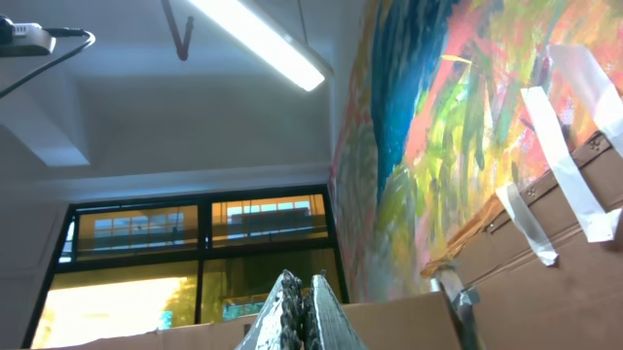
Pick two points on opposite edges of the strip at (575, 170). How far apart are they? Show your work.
Physical size ≈ 30.4 cm
Edges: (532, 88), (612, 239)
Size in pixels = √((612 − 532)² + (239 − 88)²) = 171 px
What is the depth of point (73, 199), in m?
3.512
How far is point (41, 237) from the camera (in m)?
3.335
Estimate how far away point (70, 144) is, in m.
2.950
